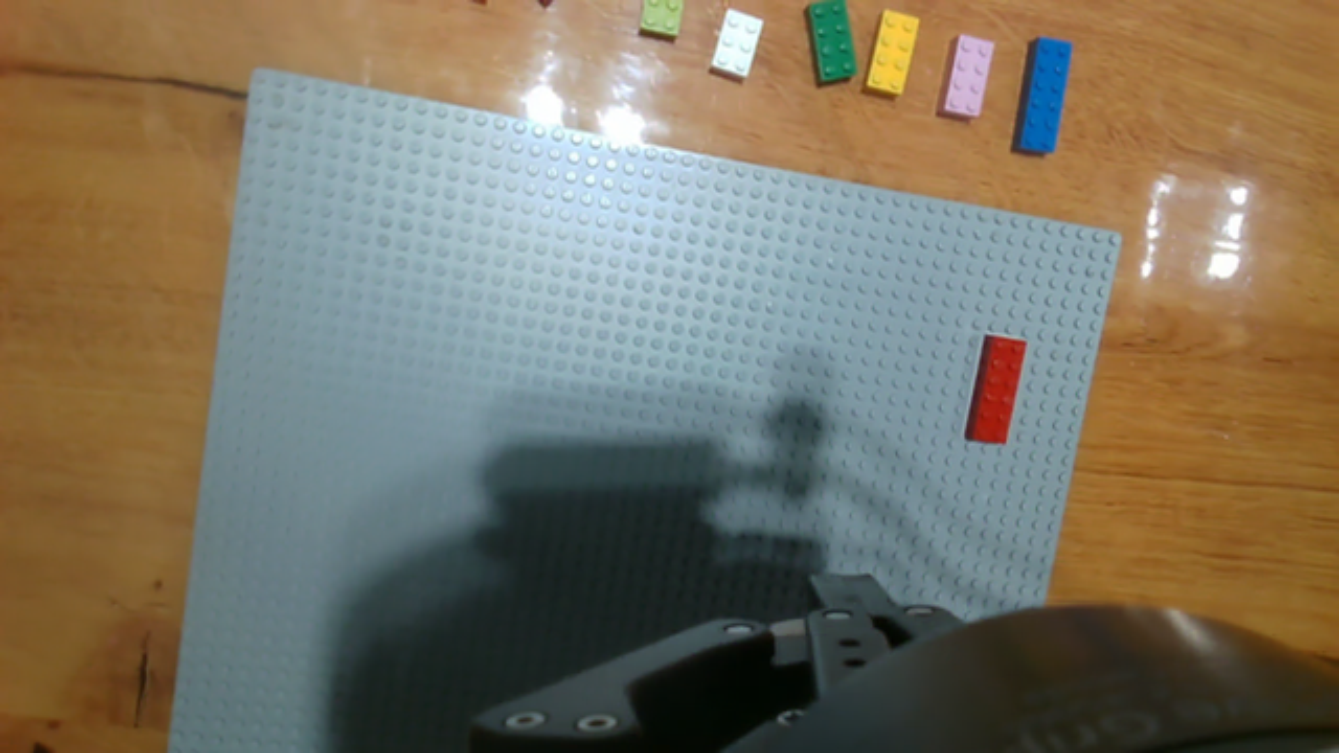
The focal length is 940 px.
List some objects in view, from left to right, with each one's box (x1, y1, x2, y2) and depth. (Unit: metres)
- gray lego baseplate: [172, 71, 1119, 753], 0.409 m
- white lego brick: [711, 10, 764, 79], 0.398 m
- yellow lego brick: [866, 10, 918, 94], 0.407 m
- pink lego brick: [939, 36, 994, 119], 0.409 m
- red lego brick: [967, 335, 1027, 443], 0.426 m
- blue lego brick: [1015, 38, 1073, 155], 0.414 m

